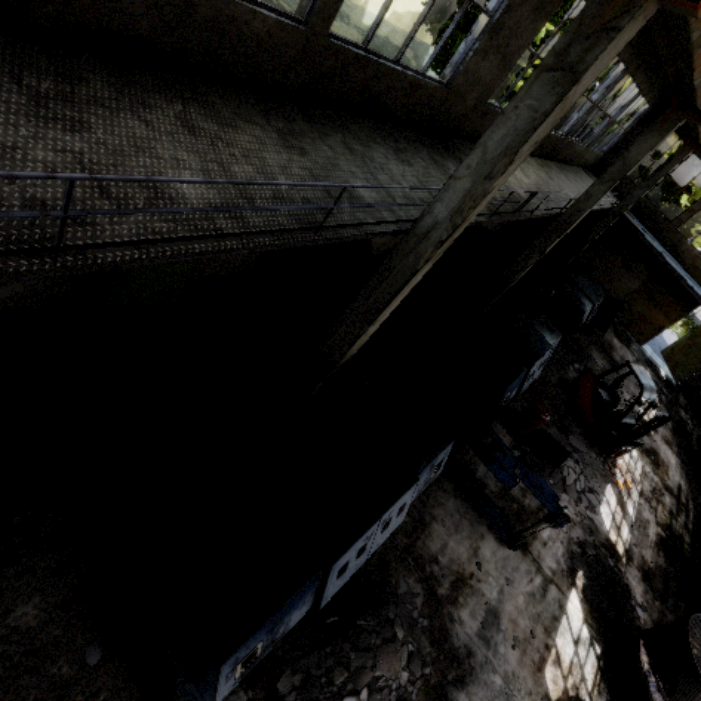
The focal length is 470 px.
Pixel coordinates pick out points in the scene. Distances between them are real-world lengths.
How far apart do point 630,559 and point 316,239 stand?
1244cm

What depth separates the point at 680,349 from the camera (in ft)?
82.8

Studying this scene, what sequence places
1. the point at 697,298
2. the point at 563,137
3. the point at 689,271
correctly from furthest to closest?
the point at 689,271 → the point at 697,298 → the point at 563,137

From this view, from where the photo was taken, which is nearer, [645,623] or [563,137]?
[645,623]

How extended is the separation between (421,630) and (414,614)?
0.27 m

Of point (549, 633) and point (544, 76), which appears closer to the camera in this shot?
point (544, 76)

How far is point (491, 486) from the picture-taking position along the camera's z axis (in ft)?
35.0

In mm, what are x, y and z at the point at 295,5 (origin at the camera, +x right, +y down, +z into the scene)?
(-2833, -18766, 27891)

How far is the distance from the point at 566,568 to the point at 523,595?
192 centimetres

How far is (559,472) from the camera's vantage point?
12264 millimetres

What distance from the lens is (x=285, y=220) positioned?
513 centimetres

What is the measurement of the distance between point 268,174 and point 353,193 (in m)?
1.31

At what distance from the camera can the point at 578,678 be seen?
845 cm

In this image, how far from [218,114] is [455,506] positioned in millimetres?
8009

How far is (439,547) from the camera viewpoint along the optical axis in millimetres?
8726

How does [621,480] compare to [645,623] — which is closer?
[645,623]

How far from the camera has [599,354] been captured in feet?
66.7

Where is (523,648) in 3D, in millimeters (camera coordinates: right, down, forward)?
(3252, 5603, 8238)

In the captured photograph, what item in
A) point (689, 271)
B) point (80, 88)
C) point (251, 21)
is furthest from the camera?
point (689, 271)

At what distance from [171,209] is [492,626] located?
8560mm

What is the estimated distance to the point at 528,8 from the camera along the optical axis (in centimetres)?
907

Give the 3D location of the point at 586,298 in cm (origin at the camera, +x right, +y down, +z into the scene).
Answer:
(930, -203, 1802)

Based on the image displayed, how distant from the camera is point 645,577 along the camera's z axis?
1172 centimetres
